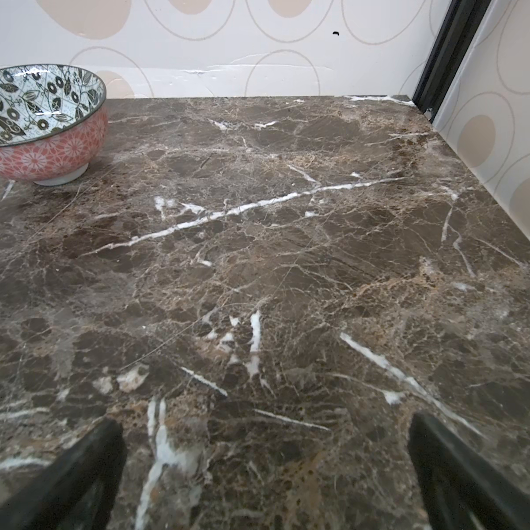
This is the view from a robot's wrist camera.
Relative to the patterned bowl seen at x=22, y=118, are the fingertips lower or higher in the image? Lower.
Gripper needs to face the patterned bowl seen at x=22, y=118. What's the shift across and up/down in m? Left 0.220 m, up 0.078 m.
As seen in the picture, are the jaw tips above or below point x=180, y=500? Above.
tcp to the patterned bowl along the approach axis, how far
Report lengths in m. 0.224 m.
